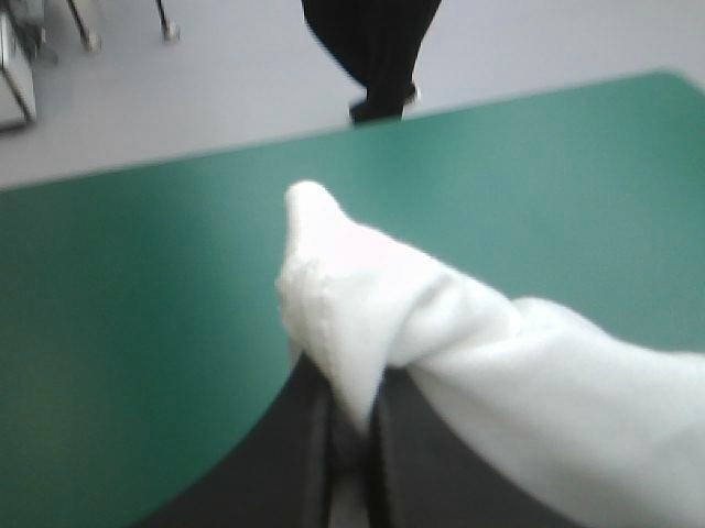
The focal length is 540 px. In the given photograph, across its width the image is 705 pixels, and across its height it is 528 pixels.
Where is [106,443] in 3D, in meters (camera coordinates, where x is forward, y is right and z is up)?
(0.480, -0.211, -0.181)

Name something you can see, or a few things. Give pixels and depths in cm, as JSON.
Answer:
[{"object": "teal-green cover", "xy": [133, 309], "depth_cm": 57.4}]

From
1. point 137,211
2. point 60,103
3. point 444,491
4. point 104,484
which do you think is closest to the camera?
point 444,491

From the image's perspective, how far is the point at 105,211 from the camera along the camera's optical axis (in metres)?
0.67

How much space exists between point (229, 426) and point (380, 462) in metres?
0.45

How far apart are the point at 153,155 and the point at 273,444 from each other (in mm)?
1992

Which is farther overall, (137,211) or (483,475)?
(137,211)

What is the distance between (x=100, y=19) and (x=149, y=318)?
251.3 cm

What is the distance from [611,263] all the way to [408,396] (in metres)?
0.61

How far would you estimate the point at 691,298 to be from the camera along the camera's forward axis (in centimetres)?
59.7

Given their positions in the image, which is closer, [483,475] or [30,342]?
[483,475]

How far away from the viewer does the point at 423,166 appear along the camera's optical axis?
29.00 inches

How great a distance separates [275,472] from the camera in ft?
0.23

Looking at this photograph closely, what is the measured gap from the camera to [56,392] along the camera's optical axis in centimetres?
51.2

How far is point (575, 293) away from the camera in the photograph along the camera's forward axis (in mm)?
598

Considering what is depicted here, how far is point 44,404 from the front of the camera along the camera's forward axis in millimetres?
505

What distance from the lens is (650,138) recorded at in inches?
30.94

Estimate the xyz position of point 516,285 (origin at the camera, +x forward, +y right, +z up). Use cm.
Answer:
(60.4, 18.6, -5.4)
